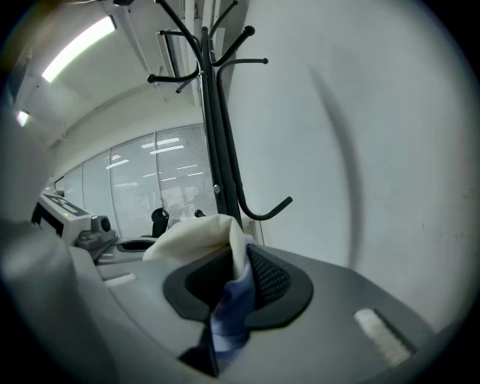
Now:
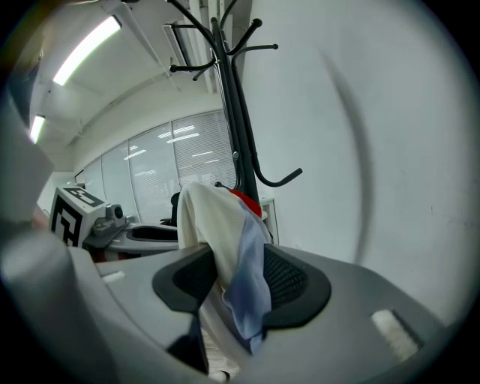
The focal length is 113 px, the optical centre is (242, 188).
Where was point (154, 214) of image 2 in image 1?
[134, 229]
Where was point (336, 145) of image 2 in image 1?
[324, 165]
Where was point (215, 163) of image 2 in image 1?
[199, 176]
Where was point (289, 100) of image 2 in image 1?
[276, 116]
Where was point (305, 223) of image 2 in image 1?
[293, 241]
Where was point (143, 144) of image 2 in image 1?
[126, 154]
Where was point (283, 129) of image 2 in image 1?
[268, 146]
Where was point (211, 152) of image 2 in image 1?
[195, 165]
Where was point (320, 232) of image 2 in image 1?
[309, 251]
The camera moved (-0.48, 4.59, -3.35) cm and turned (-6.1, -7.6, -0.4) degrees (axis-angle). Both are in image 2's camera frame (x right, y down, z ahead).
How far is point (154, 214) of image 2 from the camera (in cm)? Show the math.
In image 1: (134, 229)
Lens distortion: too large to triangulate
Estimated depth ≈ 187.3 cm
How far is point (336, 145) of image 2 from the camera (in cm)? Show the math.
In image 1: (324, 165)
Lens distortion: too large to triangulate
Estimated depth ≈ 36.5 cm
